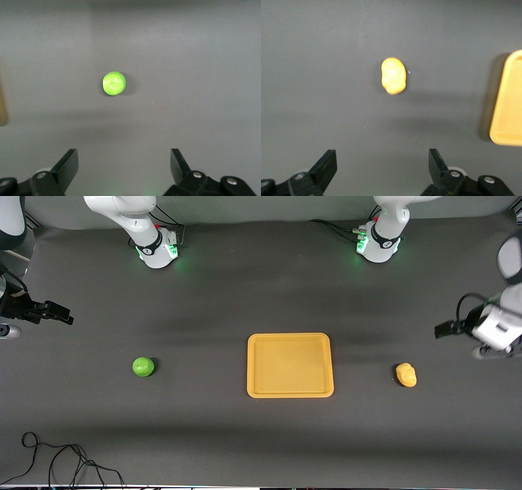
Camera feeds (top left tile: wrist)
Q1. From where this photo was taken, how far away is the apple @ (114, 83)?
A1. 19.3 inches

Q2. Find the distance between the surface at (114, 104) and the camera.
A2. 22.6 inches

Q3. What's the distance to the surface at (9, 130) from the camera position?
A3. 23.5 inches

Q4. Camera distance of the surface at (138, 88)?
A4. 22.1 inches

Q5. Determine the distance from the surface at (31, 96) to the surface at (9, 130).
A5. 6.6 inches

Q6. What's the distance to the surface at (10, 14) from the camera position?
A6. 19.9 inches

Q7. Q: distance between the apple @ (114, 83) and the surface at (184, 121)?
A7. 11.9 inches

